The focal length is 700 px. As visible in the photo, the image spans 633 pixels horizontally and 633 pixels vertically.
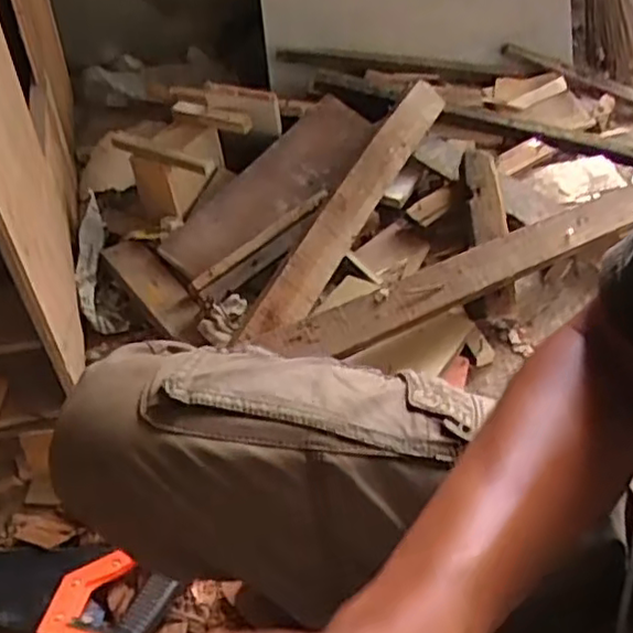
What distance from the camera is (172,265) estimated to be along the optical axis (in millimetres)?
1006

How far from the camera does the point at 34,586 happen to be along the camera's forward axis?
28.17 inches

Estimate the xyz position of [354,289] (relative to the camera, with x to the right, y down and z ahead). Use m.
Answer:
(0.056, -0.040, 1.033)

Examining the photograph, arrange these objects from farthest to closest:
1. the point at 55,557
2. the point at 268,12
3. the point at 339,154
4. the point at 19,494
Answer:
1. the point at 268,12
2. the point at 339,154
3. the point at 19,494
4. the point at 55,557

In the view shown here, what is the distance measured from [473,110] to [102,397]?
101.9cm

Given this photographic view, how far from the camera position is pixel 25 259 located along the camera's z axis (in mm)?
696

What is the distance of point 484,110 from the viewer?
1.255 metres

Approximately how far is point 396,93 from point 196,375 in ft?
3.119

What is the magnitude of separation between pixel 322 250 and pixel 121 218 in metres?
0.353

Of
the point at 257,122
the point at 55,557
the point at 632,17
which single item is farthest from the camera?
the point at 632,17

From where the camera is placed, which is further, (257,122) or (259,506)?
(257,122)

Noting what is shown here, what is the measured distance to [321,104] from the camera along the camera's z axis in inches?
47.33

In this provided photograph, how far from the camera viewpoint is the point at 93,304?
96.3 centimetres

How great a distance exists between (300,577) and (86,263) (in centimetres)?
68.6

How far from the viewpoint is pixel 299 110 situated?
3.839 ft

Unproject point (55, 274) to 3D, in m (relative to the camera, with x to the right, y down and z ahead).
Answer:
(-0.309, -0.050, 0.835)

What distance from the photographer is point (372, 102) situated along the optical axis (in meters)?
1.233

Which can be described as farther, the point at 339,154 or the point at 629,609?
the point at 339,154

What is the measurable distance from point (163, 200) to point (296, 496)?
84.0 cm

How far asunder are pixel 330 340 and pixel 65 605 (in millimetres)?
402

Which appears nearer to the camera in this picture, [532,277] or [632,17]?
[532,277]

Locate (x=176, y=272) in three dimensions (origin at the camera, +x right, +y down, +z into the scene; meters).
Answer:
(-0.199, -0.062, 1.003)

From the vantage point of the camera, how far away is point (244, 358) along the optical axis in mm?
459
